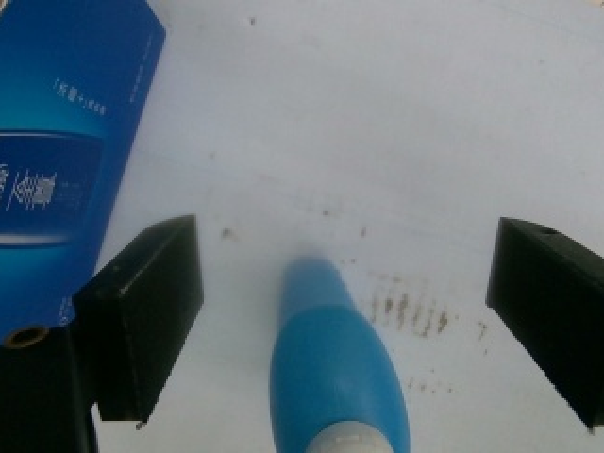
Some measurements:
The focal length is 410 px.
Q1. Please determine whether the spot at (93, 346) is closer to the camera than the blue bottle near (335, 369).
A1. yes

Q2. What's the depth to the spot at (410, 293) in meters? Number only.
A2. 0.32

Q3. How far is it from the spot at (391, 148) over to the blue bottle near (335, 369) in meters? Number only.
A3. 0.20

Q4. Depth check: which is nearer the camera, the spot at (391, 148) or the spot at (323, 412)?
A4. spot at (323, 412)

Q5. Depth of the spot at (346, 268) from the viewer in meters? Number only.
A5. 0.31

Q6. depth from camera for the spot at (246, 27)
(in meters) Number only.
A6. 0.30

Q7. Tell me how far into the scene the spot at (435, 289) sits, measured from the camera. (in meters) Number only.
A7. 0.32

